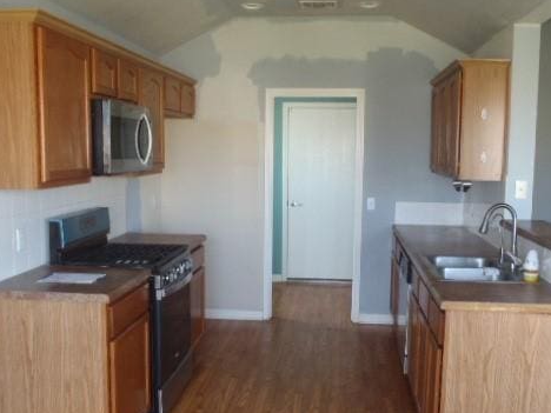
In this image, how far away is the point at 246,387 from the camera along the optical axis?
371 cm

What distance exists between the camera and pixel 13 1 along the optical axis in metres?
2.84

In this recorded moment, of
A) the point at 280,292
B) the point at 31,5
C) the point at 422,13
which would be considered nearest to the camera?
the point at 31,5

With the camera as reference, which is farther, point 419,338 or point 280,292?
point 280,292

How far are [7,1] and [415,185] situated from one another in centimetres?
329

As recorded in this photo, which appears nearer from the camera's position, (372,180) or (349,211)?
(372,180)

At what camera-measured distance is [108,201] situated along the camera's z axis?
161 inches

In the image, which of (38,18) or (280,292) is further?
(280,292)

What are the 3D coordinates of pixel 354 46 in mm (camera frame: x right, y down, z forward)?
(655, -1316, 4838)

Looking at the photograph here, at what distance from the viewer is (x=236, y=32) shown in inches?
193

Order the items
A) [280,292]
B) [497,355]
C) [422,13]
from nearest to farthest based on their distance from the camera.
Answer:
1. [497,355]
2. [422,13]
3. [280,292]

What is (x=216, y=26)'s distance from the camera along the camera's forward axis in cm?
487

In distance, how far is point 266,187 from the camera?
4.99m

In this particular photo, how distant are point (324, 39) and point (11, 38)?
9.42 ft

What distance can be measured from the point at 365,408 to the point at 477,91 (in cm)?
201

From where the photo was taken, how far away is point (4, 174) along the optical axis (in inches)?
102

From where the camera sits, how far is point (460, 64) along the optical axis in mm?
3559

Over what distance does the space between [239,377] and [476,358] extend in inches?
72.2

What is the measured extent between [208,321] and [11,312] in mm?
2602

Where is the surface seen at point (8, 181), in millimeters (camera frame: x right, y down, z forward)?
(-1153, -106, 2582)

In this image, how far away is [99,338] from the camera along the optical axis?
2577 mm

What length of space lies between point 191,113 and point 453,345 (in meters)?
3.07

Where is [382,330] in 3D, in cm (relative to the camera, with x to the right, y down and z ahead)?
(90, 104, 491)
